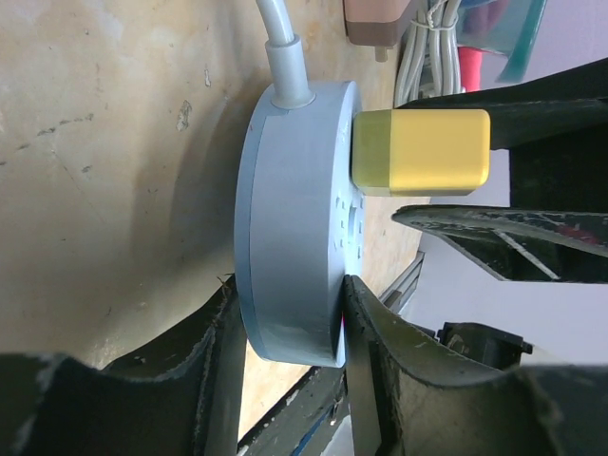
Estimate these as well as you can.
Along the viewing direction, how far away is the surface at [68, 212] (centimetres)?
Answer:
9.6 centimetres or so.
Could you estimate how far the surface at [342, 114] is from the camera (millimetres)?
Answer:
Looks like 126 millimetres.
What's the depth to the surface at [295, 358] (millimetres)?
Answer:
The camera is 135 millimetres from the surface at [295, 358].
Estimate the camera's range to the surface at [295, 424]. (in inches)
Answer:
I'd say 11.8 inches.
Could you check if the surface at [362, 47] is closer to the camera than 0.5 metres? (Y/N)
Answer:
Y
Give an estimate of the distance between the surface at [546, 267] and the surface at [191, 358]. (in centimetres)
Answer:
Roughly 15.8 centimetres in a straight line.
